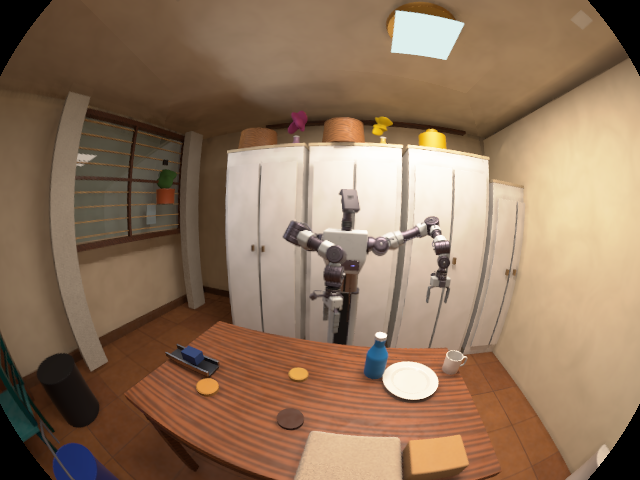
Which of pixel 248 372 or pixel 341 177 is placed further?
pixel 341 177

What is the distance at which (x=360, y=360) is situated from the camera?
94.4cm

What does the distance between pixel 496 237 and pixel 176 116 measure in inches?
152.92

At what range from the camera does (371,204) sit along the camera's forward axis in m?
1.773

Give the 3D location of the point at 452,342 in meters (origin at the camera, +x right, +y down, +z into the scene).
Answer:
(1.354, 1.048, 1.755)

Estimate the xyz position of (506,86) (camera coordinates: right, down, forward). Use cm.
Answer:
(162.0, -133.3, 102.9)

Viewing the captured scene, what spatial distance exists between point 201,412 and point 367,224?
1704 millimetres

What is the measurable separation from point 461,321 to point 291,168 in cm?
219.0

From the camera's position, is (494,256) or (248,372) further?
(494,256)

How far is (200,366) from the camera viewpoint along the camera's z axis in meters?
0.771

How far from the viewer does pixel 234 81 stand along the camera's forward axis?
1.538m

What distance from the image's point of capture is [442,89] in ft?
4.774

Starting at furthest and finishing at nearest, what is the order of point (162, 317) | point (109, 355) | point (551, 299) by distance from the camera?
1. point (162, 317)
2. point (109, 355)
3. point (551, 299)

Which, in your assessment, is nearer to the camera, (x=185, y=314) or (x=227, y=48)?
(x=227, y=48)

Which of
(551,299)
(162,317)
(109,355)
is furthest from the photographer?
(162,317)

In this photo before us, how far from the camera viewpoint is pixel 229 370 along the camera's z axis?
0.805 meters

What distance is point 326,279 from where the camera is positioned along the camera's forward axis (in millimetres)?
844

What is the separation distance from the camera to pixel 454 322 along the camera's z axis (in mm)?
1729

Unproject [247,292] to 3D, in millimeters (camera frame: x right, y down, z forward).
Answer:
(-747, 541, 2103)

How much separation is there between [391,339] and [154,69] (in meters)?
3.331

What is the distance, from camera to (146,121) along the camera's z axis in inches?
76.05

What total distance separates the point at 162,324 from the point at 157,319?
0.609 ft

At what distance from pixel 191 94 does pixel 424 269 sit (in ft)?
9.397
